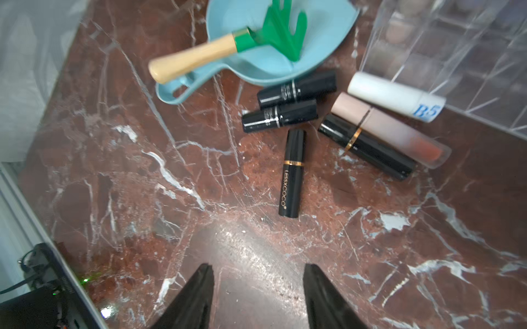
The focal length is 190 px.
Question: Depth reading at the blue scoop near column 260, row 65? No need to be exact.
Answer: 8 in or so.

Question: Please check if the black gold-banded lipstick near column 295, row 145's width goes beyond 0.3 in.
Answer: Yes

